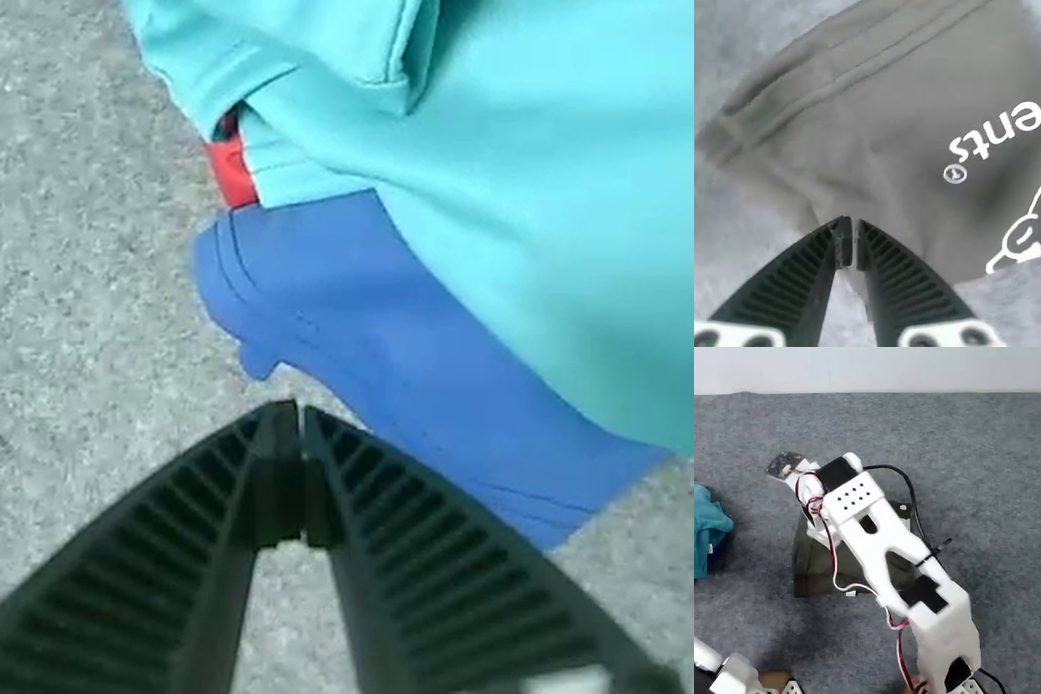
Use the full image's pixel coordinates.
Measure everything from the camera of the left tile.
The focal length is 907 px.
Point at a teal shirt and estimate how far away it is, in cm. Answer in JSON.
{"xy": [681, 128], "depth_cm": 18.6}
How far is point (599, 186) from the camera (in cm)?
19.0
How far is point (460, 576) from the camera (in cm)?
9.4
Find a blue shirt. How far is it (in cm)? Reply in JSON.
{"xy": [378, 331], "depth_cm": 23.6}
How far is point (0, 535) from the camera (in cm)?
31.5
